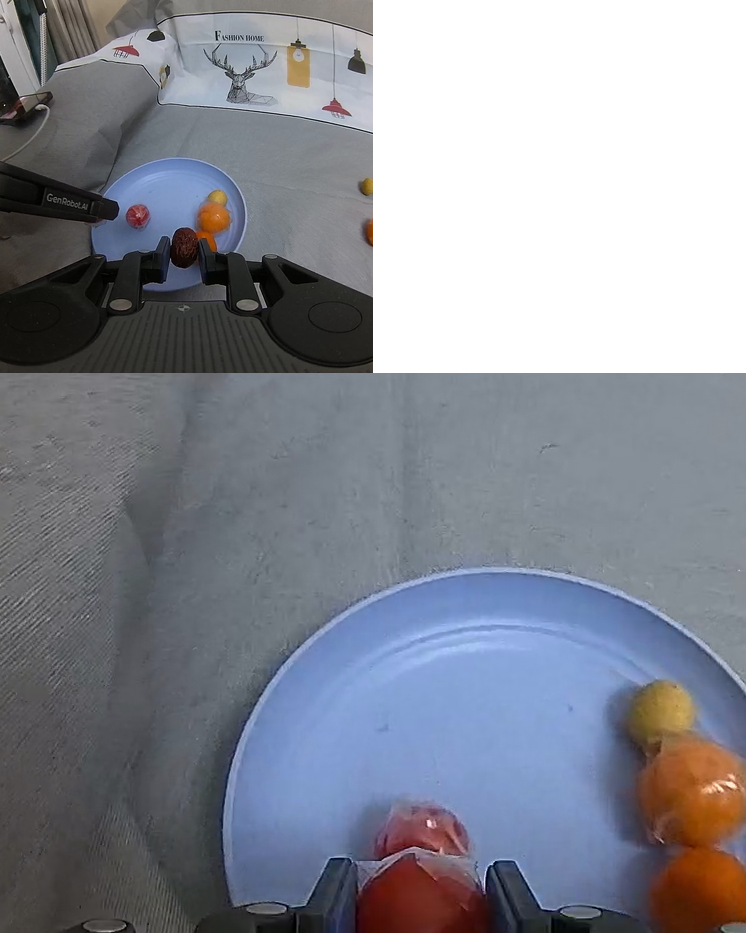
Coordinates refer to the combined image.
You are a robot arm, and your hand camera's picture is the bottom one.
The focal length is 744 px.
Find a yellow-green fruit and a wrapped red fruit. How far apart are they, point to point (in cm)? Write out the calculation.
Yellow-green fruit: pixel (659, 709), depth ≈ 26.1 cm
Wrapped red fruit: pixel (418, 826), depth ≈ 22.6 cm
Difference in the image plane ≈ 9.4 cm
Depth difference = 26.1 − 22.6 = 3.5 cm
Total distance = √(difference in the image plane² + depth difference²) = √(9.4² + 3.5²) = 10.0 cm
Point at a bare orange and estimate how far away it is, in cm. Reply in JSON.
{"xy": [707, 892], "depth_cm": 22.3}
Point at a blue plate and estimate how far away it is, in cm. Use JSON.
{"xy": [450, 670], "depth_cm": 27.9}
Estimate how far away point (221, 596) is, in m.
0.298
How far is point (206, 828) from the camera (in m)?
0.245
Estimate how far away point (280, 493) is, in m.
0.328
